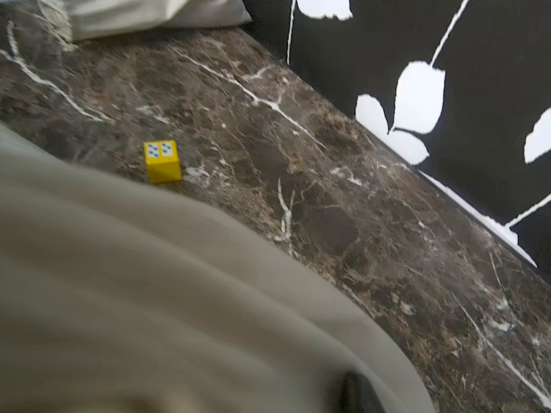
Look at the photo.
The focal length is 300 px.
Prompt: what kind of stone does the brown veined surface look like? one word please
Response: marble

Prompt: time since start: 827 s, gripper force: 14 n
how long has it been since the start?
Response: it's been 827 s since the start.

Prompt: Move the end effector until it points at the small yellow cube seen at (162, 161) — how far in each direction, sideways and vertical?
Response: 14.8 cm left; 0.3 cm up

Prompt: Give the along-axis distance from the fingertip plane to the small yellow cube seen at (162, 161).
Response: ~22.3 cm

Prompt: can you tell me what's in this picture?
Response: a small yellow cube with dots on top sits on a dark brown veined surface, with beige material in front and a black and white leaf pattern off to the side.

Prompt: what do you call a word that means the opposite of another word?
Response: an antonym

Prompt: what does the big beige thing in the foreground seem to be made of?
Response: some kind of fabric

